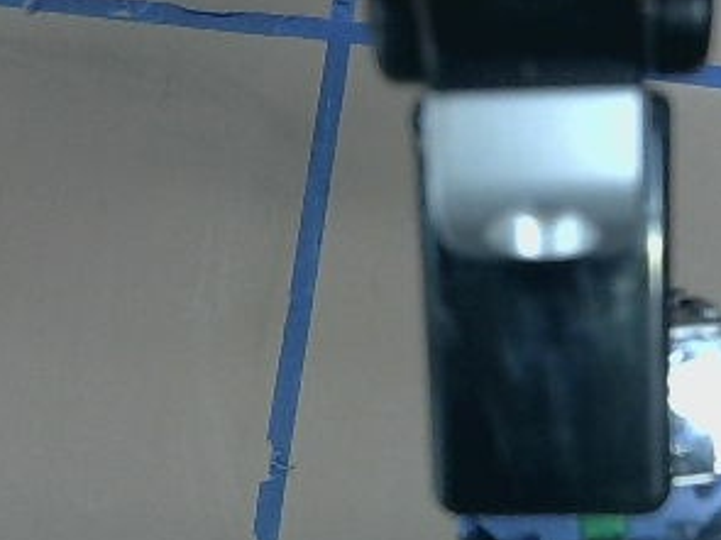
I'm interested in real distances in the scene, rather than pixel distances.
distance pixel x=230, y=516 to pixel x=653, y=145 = 37.5 cm
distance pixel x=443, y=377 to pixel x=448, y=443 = 0.9 cm
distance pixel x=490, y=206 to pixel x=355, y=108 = 38.5 cm
